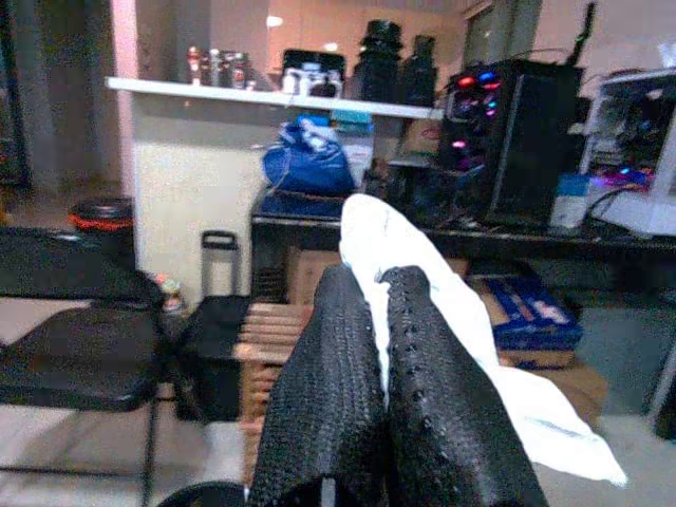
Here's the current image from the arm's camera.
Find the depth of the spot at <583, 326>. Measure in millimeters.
1249mm.
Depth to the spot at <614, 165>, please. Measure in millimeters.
1297mm.
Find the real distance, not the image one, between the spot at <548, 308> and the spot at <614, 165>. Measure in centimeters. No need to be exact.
54cm.
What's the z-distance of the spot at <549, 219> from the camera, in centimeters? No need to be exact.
105cm.
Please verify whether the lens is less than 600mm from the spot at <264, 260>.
No.
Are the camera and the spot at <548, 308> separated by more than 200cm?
No.
